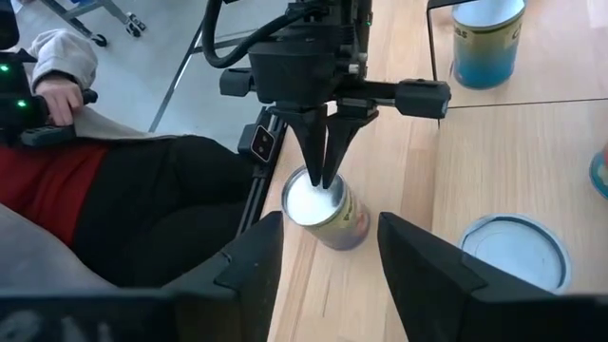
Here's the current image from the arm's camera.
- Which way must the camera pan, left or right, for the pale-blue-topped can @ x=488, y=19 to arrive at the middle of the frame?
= right
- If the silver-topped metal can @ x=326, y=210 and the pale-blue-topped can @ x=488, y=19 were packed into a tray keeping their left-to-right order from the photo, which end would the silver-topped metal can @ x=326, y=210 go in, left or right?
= left
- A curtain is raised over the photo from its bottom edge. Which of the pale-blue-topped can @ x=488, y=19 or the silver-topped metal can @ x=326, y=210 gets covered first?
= the silver-topped metal can
